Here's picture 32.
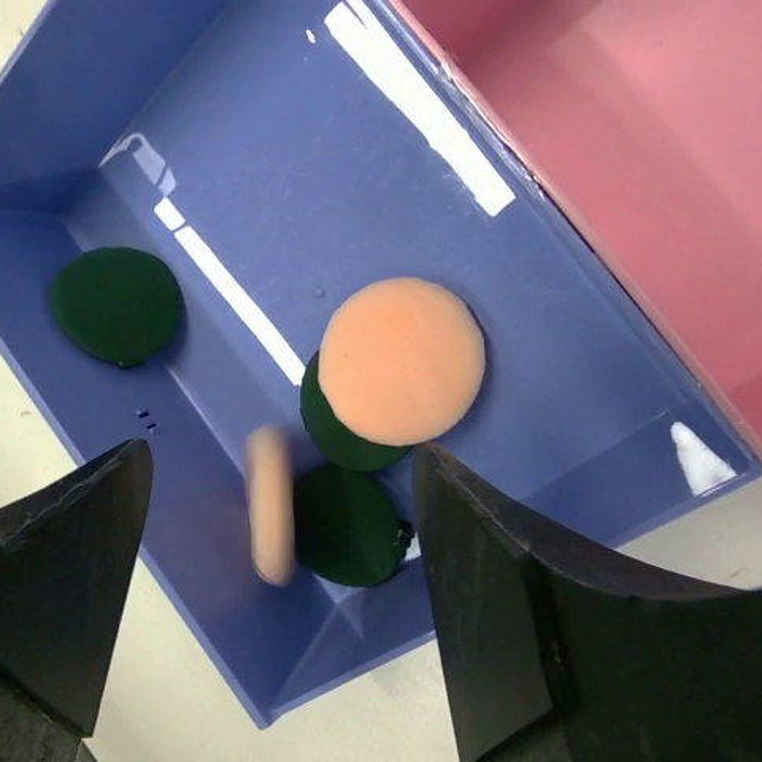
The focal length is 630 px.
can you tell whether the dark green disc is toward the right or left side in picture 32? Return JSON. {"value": "left"}
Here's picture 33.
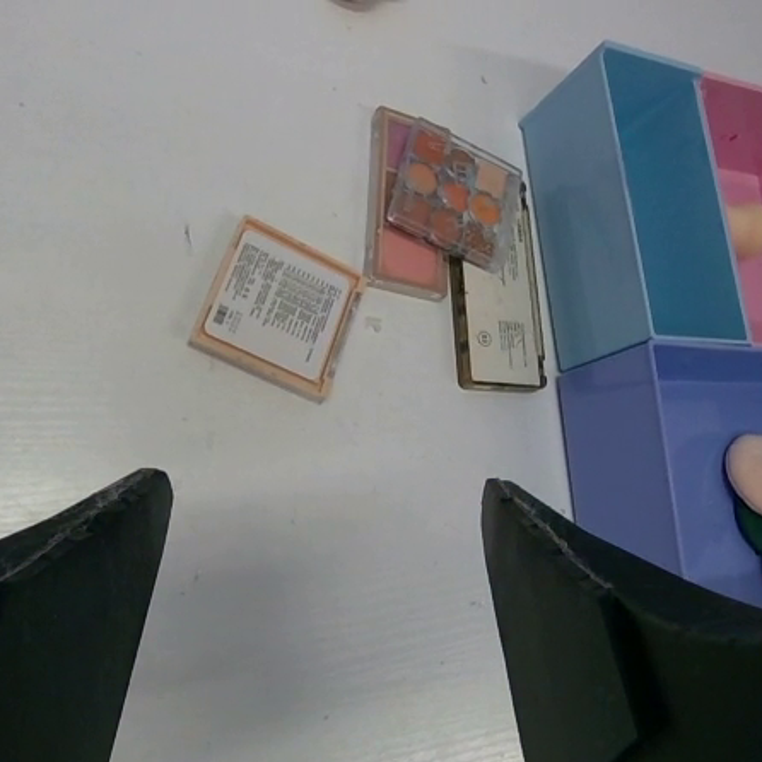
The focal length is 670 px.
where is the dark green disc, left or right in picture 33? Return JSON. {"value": "right"}
